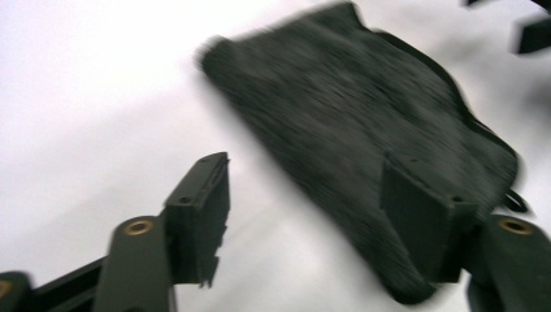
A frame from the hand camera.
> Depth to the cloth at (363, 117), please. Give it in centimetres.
19.2 cm
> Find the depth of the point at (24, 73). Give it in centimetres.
17.9 cm
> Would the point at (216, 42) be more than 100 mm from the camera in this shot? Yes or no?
yes
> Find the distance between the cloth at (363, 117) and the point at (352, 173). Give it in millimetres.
44 mm
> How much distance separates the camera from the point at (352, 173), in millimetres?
172 mm
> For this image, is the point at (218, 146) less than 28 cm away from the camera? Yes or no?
yes
